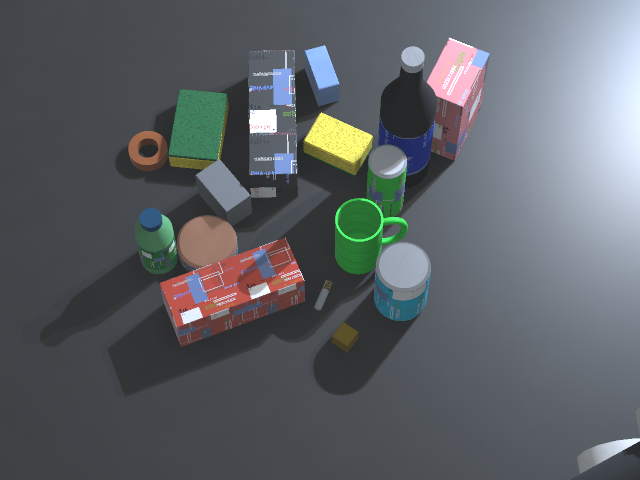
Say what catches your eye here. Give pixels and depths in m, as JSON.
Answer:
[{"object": "sponge", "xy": [198, 129], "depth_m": 2.350}, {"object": "box", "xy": [233, 291], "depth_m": 2.203}]

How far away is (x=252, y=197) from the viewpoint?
2.342m

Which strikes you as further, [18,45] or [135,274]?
[18,45]

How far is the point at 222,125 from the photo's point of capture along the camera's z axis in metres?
2.354

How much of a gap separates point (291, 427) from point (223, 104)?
49.3 cm

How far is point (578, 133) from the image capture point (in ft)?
7.833

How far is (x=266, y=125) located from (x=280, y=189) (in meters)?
0.093

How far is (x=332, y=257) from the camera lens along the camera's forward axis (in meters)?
2.304

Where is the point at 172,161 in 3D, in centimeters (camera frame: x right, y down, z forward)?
(-21.3, -11.4, 234.9)

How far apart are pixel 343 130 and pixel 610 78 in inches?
16.41

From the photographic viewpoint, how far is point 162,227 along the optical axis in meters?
2.203

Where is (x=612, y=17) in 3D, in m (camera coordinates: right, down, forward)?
(0.446, -0.339, 2.473)

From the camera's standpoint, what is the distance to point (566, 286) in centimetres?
228.4

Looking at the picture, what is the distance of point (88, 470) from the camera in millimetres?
2172

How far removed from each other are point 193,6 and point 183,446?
701mm

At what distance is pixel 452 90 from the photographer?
223.6 centimetres
